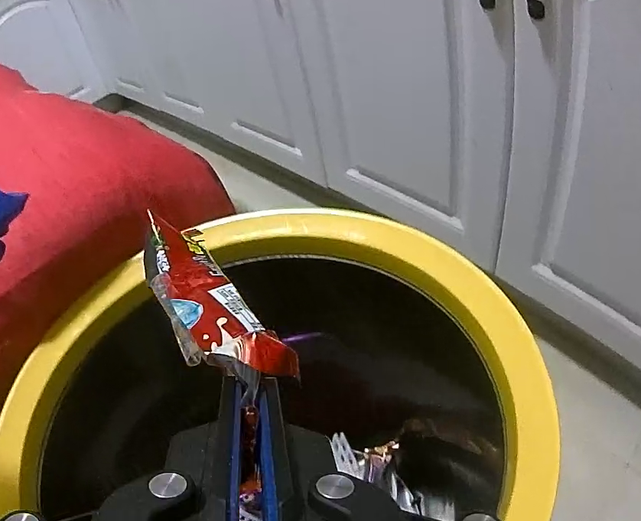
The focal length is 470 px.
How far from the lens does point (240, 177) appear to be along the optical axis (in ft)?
4.027

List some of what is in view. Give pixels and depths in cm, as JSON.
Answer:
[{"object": "red snack wrapper", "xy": [206, 302], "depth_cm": 13.8}]

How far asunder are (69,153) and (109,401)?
16.6cm

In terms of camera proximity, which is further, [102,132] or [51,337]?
[102,132]

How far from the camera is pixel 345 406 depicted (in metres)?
0.353

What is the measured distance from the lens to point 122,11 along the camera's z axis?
3.773ft

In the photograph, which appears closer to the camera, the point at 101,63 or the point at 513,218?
the point at 513,218

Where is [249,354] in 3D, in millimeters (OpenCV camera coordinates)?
(-17, 24, 115)

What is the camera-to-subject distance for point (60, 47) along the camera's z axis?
141.3cm

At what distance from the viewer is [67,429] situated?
22.9 centimetres

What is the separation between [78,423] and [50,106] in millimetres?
277

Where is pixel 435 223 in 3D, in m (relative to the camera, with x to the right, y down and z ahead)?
(0.197, -0.064, 0.783)

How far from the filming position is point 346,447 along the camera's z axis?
1.166 ft

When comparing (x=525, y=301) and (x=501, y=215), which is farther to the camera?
(x=525, y=301)

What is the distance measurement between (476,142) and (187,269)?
0.556 m

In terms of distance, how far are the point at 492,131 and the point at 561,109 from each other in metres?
0.117

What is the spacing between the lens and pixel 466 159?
2.122 feet

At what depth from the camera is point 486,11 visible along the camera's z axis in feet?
1.532
